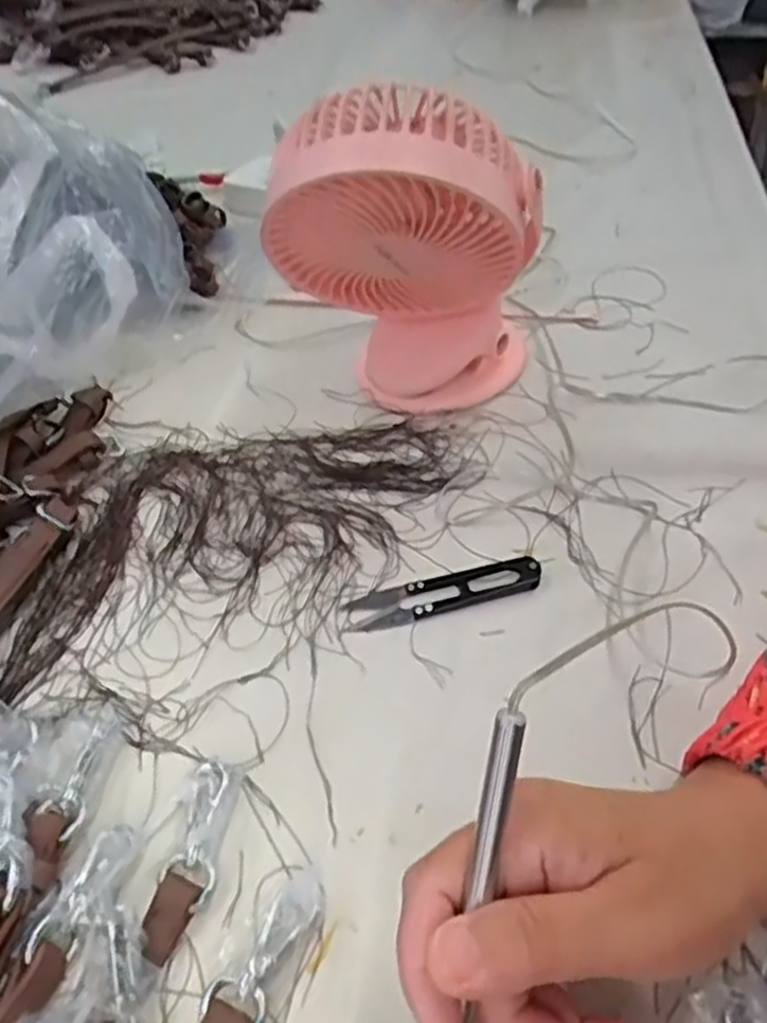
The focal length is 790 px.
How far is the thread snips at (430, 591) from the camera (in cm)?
40.1
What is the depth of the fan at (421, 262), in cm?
43.8
